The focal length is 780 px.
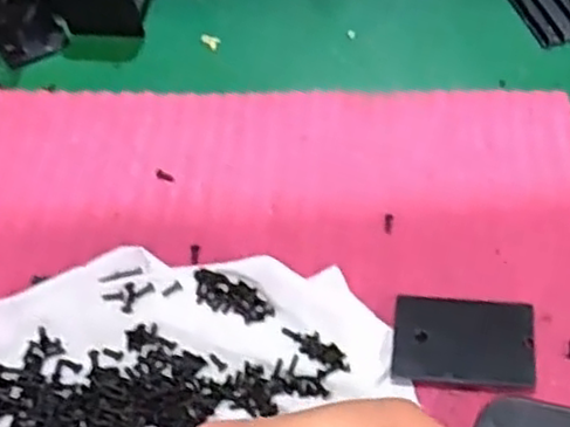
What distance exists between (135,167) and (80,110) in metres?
0.050

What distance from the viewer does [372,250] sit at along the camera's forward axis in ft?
1.099

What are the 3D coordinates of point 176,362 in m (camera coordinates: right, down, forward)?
(-0.040, 0.057, 0.311)

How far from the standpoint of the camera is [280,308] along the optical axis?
320 mm

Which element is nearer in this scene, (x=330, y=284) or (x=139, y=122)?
(x=330, y=284)

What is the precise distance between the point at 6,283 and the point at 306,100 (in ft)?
0.516

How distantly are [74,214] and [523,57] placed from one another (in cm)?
23.8

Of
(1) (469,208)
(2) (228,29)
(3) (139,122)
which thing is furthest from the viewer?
(2) (228,29)

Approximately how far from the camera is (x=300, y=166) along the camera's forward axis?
1.204 ft

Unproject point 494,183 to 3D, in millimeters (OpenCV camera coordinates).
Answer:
(95, -14, 347)

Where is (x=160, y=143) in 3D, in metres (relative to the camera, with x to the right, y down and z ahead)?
(-0.056, -0.033, 0.381)

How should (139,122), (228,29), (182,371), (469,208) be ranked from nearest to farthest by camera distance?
1. (182,371)
2. (469,208)
3. (139,122)
4. (228,29)

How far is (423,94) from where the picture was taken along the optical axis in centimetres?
38.6

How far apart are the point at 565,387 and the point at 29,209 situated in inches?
9.52

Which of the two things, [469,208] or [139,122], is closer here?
[469,208]

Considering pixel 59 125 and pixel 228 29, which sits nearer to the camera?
pixel 59 125

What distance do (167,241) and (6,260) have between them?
2.65 inches

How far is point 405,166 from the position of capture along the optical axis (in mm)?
359

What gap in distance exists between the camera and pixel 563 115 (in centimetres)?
36.7

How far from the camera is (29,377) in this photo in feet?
1.030

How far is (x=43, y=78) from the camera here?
1.392 feet

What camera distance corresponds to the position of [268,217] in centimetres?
35.1

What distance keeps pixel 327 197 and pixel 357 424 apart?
0.185 m
